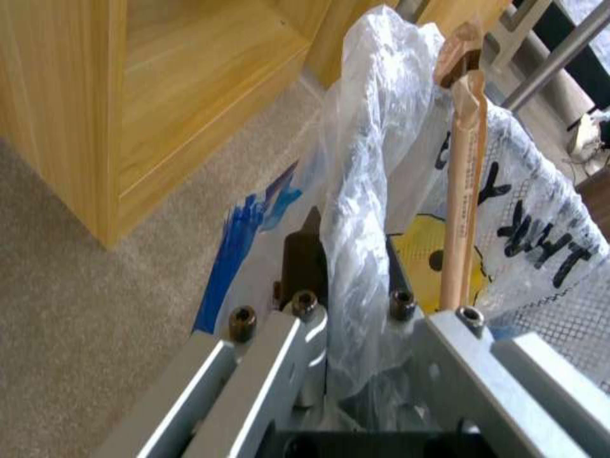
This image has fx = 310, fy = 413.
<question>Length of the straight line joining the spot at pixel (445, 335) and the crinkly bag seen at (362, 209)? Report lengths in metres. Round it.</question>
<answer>0.04</answer>
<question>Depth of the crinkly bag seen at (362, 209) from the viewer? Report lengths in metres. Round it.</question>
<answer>0.11</answer>
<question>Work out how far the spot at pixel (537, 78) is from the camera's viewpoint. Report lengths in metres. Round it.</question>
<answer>1.47</answer>
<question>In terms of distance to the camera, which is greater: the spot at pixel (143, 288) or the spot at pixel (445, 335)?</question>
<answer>spot at pixel (143, 288)</answer>
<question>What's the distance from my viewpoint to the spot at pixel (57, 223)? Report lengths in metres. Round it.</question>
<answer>0.43</answer>
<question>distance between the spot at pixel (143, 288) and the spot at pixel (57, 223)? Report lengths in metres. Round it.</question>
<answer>0.13</answer>
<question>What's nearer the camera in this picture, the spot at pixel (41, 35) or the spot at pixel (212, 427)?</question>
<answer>spot at pixel (212, 427)</answer>
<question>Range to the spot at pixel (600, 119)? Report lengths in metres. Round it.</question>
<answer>2.05</answer>
